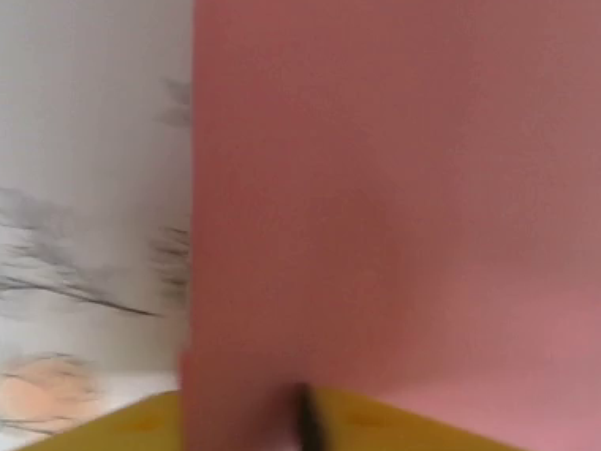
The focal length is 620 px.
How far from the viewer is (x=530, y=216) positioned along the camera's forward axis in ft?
0.335

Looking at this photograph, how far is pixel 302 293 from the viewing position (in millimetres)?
100

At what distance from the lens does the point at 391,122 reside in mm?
92

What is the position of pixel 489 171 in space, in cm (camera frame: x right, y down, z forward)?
(2.9, -0.8, 9.8)

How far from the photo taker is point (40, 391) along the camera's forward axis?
0.102m

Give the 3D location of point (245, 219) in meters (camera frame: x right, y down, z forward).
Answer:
(-0.008, -0.001, 0.094)

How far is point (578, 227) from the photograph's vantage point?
10.5 centimetres

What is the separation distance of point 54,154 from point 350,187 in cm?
4.4

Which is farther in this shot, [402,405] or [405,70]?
[402,405]

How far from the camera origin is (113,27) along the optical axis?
80 mm

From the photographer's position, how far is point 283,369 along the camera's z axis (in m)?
0.104

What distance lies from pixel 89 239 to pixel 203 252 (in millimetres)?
17

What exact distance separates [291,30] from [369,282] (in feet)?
0.137

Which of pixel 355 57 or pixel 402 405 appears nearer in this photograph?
pixel 355 57

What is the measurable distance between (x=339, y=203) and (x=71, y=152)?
4.0cm

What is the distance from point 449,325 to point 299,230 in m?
0.032

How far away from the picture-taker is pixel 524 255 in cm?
10.5

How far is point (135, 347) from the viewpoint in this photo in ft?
0.332

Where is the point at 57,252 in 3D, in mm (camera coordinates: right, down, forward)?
(-37, 4, 92)

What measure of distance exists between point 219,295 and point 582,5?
2.70 inches
